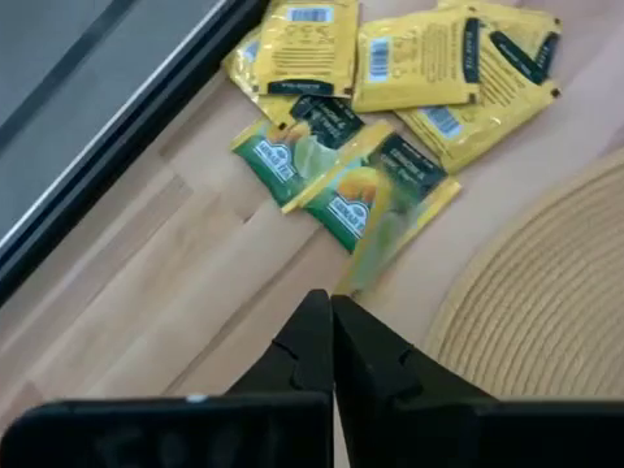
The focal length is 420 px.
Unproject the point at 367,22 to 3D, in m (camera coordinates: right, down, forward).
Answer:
(0.036, -0.140, 0.281)

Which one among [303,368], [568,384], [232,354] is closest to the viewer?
[303,368]

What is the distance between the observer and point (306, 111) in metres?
0.274

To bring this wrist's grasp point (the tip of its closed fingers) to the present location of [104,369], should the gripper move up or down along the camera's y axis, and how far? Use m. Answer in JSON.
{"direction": "down", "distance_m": 0.072}

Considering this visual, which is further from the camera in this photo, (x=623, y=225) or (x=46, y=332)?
(x=46, y=332)

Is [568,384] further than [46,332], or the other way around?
[46,332]

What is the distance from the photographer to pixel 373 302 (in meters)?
0.250

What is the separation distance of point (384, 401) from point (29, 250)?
31.5 cm

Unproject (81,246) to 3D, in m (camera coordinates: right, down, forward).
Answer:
(-0.168, 0.009, 0.298)

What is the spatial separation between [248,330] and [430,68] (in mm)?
196

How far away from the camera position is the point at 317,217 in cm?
26.0

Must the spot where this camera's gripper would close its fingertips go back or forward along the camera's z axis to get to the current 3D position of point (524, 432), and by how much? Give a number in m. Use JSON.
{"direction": "back", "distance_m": 0.073}

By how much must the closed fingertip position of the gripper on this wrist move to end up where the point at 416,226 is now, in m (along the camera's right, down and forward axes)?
(0.056, -0.024, 0.143)

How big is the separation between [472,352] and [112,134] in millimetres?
270

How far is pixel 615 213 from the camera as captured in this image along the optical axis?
0.761 feet

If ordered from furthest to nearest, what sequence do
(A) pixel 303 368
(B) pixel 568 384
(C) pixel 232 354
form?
(C) pixel 232 354 > (B) pixel 568 384 > (A) pixel 303 368

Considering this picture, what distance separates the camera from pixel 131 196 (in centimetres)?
29.6

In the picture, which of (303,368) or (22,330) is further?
(22,330)

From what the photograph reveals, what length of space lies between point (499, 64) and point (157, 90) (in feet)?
0.722

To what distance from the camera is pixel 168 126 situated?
300 mm

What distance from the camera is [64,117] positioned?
4.335 ft

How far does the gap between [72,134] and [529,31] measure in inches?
54.83

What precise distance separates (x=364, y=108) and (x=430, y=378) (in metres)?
0.228

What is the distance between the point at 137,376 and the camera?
0.893ft

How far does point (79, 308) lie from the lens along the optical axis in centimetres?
28.9

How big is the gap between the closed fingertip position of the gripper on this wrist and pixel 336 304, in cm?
1.3

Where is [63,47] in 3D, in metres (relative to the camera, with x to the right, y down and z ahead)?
(-0.830, -0.621, 1.364)
